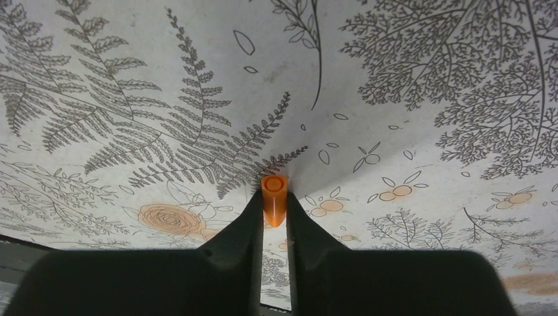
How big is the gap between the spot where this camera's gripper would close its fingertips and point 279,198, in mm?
14

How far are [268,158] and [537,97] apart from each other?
0.328 ft

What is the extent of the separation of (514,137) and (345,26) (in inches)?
3.34

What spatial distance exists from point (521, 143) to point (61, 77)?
17.4 cm

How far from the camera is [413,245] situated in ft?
0.622

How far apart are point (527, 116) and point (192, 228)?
179 mm

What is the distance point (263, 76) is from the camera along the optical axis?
0.093 meters

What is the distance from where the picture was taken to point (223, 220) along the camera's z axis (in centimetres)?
17.2

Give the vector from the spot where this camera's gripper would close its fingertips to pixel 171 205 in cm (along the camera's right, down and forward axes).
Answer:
(-6.0, 0.7, 1.2)

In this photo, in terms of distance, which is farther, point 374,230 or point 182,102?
point 374,230

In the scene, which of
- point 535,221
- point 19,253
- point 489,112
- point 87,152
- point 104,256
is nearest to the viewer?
point 104,256

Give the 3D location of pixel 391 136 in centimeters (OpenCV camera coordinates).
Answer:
(4.4, -1.0, 11.2)

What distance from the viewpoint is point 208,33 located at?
8.3 centimetres

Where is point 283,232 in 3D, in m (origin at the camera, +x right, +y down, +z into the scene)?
(0.002, 0.045, 0.182)

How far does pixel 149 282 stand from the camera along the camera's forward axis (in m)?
0.032

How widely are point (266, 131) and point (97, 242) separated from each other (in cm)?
17.6

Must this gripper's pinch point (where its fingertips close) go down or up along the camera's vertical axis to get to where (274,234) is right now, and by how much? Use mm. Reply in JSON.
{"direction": "down", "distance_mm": 29}

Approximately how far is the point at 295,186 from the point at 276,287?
0.175 m

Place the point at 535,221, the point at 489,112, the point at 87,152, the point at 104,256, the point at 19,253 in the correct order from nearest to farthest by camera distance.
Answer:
the point at 104,256
the point at 489,112
the point at 87,152
the point at 535,221
the point at 19,253

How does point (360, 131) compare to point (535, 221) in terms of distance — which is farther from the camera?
point (535, 221)

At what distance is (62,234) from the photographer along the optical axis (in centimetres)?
19.7

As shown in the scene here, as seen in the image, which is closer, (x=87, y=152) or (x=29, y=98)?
(x=29, y=98)

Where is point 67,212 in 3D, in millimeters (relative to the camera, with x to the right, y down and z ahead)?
(-132, 32, 173)

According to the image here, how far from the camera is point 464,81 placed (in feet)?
0.301

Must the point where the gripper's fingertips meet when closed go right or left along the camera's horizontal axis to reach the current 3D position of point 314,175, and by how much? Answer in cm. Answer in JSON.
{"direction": "right", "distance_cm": 1.8}

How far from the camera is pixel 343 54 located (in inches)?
3.39

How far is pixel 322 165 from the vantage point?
12.8cm
